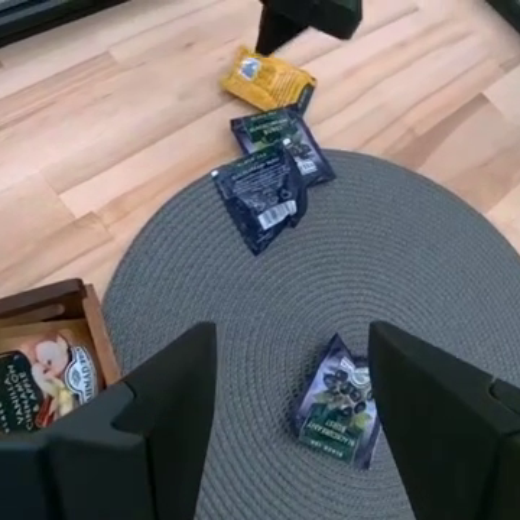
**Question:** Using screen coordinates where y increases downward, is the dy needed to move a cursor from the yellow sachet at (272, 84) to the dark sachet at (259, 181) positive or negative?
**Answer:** Positive

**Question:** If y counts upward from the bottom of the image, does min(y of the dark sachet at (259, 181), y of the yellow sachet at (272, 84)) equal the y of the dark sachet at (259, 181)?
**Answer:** Yes

